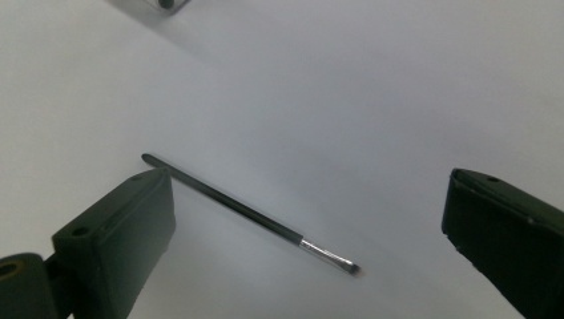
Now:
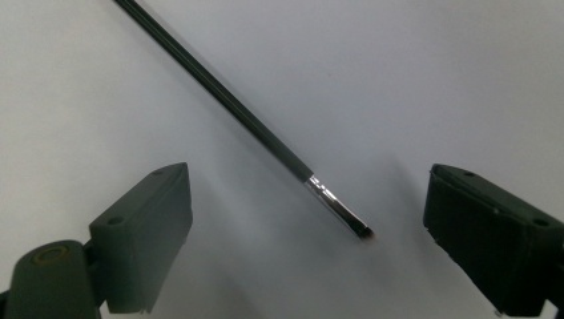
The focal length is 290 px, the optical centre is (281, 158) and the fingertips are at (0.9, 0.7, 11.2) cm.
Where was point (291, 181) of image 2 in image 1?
[284, 245]
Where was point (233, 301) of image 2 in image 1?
out of view
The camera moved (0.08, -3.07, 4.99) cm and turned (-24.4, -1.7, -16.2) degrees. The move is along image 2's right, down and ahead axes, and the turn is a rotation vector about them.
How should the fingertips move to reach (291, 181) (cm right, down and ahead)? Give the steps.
Same point in image 1: (284, 245)
Lens distortion: small
Corrected for the turn = (284, 245) rotated by (24.4, 1.7, 16.2) degrees = (286, 119)
Shift in y = 119 - 181 = -62 px
Pixels from centre = 119 - 158 = -39 px
Depth = (focal length * move down - pixels from centre * move ahead) / shift = (290 * (-3.07) - (-39) * 4.99) / (-62) = (-890.3 - (-194.61)) / (-62) = -695.69 / (-62) = 11.2 cm
Right of the camera = (x - centre x) * depth / focal length = (291 - 281) * 11.2 / 290 = 0.4 cm
Down from the camera = (y - centre y) * depth / focal length = (181 - 158) * 11.2 / 290 = 0.9 cm
From the fingertips = (right, down, depth) - fingertips = (0.4, 0.9, 11.2) - (0.9, 0.7, 11.2) = (-0.5, 0.2, 0.0) cm
If I closed now, would that point be between the fingertips? yes
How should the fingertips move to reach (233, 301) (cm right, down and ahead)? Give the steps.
Same point in image 1: out of view, so can't triangulate
Depth by eye ~ 12.5 cm
Right of the camera = (x - centre x) * depth / focal length = (233 - 281) * 12.5 / 290 = -2.1 cm
Down from the camera = (y - centre y) * depth / focal length = (301 - 158) * 12.5 / 290 = 6.2 cm
From the fingertips = (right, down, depth) - fingertips = (-2.1, 6.2, 12.5) - (0.9, 0.7, 11.2) = (-3.0, 5.5, 1.3) cm
If I closed now, would that point be between the fingertips? no
